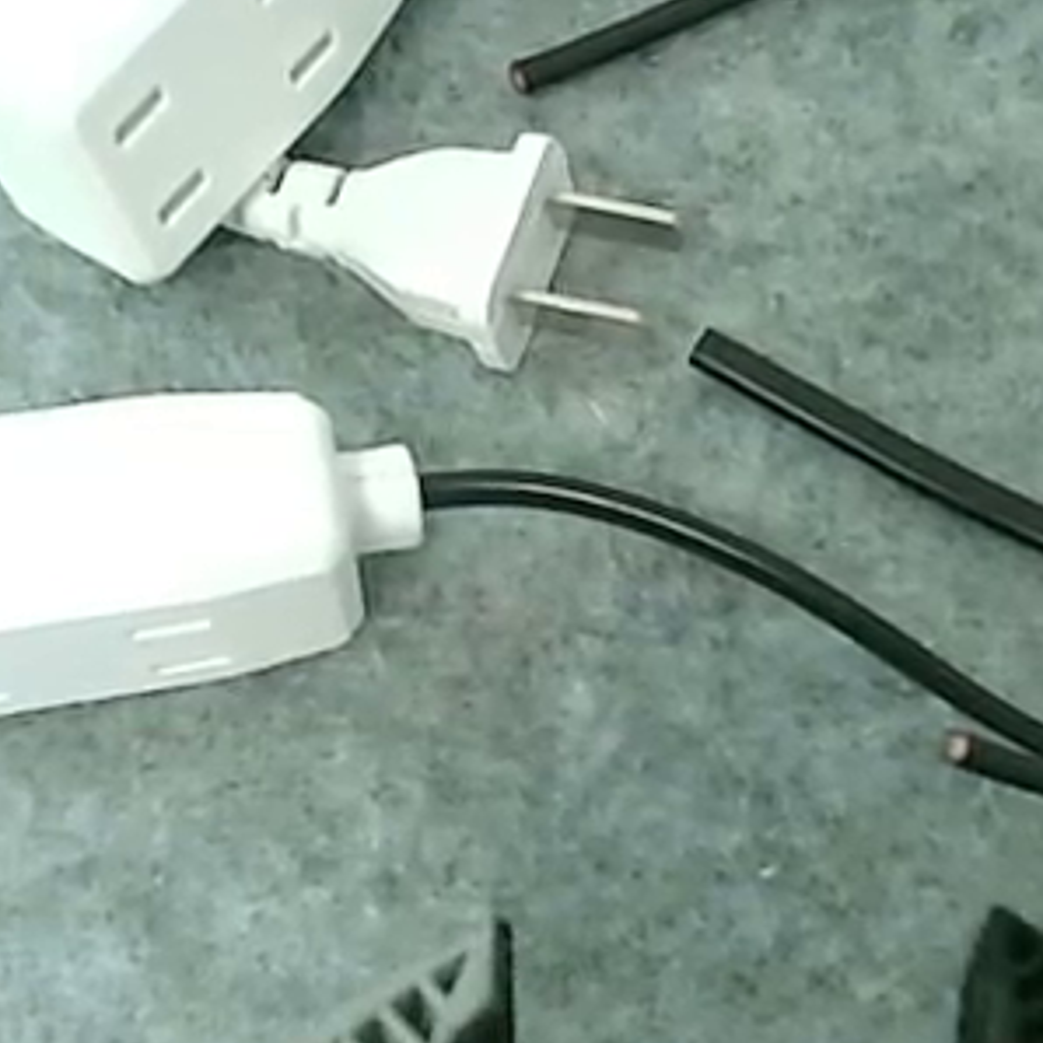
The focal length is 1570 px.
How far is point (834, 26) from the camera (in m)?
0.199
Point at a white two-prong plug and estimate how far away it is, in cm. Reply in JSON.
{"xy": [456, 229], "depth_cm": 17.4}
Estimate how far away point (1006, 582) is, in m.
0.179
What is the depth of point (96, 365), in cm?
18.2
